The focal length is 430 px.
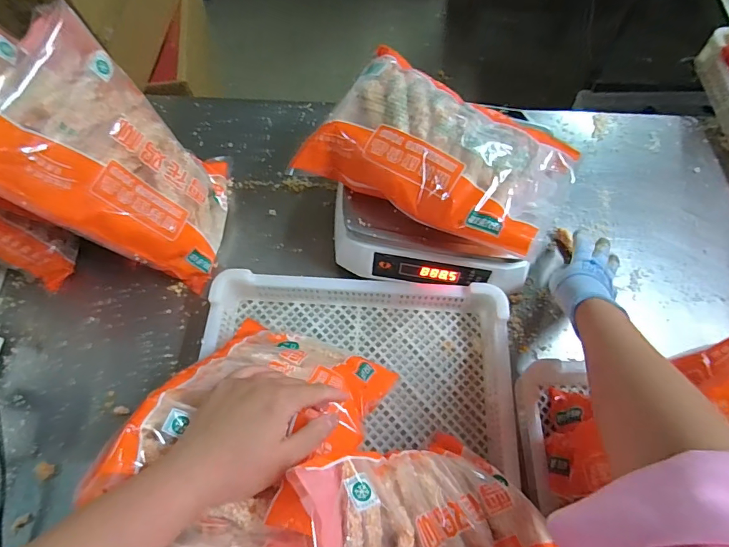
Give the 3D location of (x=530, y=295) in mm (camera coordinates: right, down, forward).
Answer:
(246, 33, 631)

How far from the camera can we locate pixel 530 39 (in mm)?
1949

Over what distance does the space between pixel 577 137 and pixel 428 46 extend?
1545 mm

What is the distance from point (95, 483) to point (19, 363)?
36.8 centimetres

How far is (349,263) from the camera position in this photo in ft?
1.98

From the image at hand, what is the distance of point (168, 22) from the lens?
3.698 feet

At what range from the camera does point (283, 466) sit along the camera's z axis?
0.32 metres

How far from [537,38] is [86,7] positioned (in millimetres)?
1795

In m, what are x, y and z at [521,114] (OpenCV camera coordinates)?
(0.265, -0.268, 0.721)

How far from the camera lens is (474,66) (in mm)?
2086

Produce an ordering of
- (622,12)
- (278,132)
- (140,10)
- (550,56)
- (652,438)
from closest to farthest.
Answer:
(652,438) < (278,132) < (140,10) < (622,12) < (550,56)

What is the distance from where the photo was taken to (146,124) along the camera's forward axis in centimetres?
52.8

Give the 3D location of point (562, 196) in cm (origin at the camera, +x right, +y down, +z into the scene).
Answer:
(32.4, -12.6, 69.9)

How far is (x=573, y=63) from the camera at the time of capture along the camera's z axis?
71.40 inches

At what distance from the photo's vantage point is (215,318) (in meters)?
0.56

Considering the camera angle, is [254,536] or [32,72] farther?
[32,72]

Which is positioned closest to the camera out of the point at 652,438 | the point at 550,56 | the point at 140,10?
the point at 652,438

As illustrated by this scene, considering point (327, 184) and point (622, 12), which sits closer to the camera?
point (327, 184)

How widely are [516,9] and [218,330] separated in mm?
2140

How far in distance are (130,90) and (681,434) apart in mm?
643

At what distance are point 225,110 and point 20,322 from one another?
0.46 meters

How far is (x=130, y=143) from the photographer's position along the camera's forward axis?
0.51 meters
